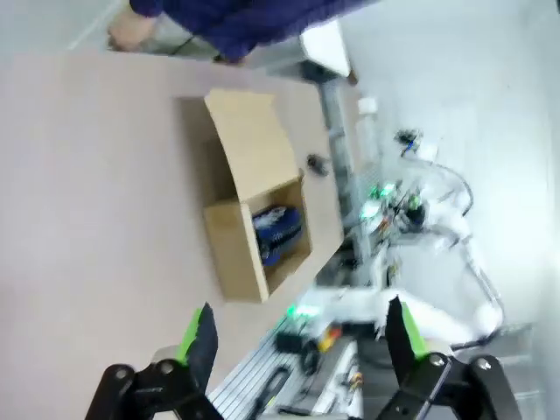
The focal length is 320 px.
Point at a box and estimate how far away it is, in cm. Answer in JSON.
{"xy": [254, 139], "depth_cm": 57.3}
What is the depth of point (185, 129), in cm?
52.7
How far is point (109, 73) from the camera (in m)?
0.390
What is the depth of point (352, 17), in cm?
292.8
